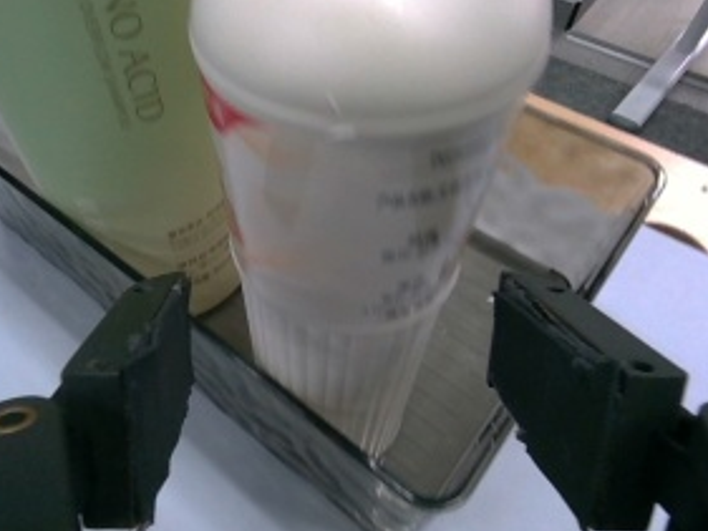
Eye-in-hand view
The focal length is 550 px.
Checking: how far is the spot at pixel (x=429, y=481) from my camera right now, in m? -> 0.210 meters
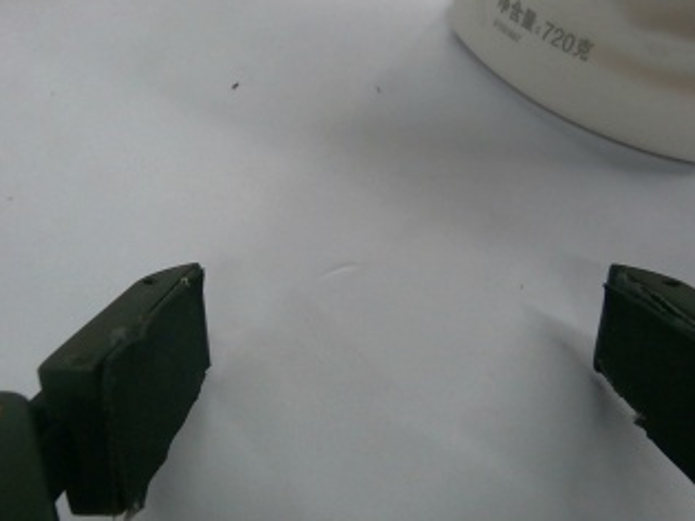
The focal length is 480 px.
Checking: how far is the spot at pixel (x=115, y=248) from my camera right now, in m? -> 0.123 meters
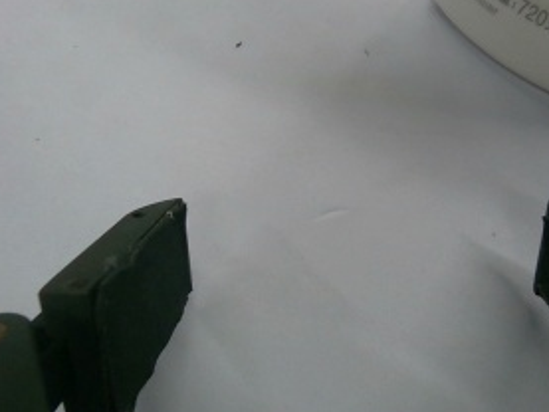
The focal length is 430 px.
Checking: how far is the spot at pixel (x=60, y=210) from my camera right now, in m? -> 0.127 meters
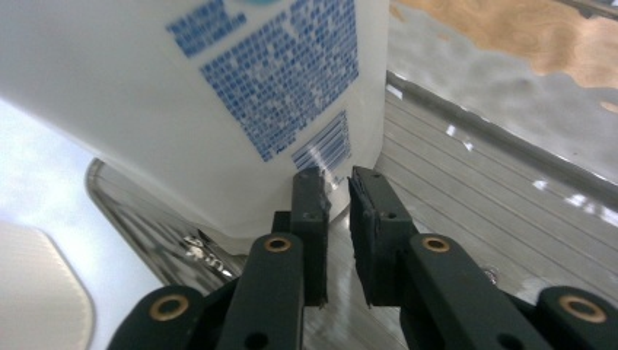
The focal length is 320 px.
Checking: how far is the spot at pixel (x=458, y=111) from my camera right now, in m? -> 0.178 meters
